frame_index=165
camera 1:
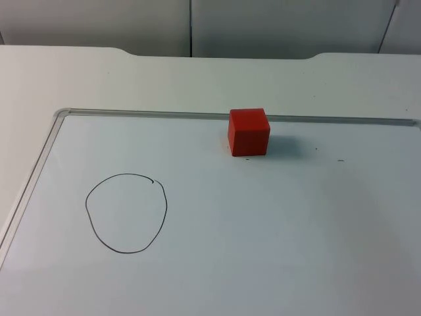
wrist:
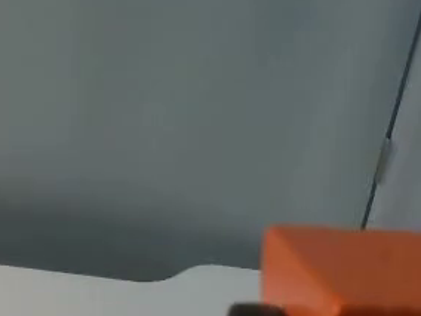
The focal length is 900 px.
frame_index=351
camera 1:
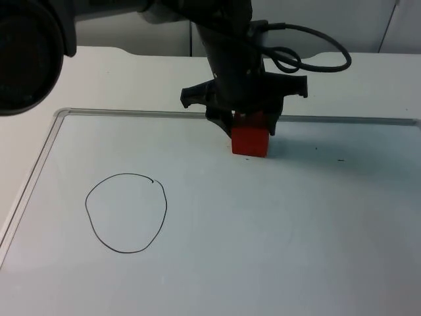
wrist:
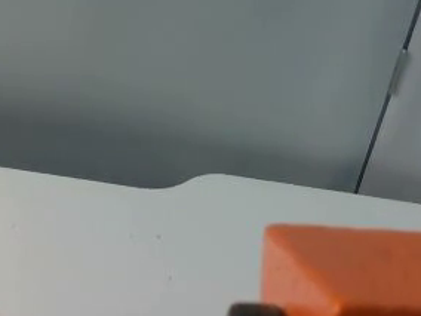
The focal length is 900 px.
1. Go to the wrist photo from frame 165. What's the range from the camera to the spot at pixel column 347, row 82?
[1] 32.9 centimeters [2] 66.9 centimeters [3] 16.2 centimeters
2
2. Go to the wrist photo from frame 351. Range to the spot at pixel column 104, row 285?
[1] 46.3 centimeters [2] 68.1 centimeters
2
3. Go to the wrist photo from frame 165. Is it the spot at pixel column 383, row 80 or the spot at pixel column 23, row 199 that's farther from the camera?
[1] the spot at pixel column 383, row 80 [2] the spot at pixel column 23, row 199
2
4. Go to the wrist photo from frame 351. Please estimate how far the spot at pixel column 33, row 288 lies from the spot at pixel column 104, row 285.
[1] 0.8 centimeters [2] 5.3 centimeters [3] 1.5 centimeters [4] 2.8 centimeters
2
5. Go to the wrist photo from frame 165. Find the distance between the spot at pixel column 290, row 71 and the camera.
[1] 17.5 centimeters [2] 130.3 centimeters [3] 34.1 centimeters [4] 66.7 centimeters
4
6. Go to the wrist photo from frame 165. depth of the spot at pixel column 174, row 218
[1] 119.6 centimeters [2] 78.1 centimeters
2
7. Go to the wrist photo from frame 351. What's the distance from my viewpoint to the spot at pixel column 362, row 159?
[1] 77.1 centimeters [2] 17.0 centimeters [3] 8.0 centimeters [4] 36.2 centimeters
1
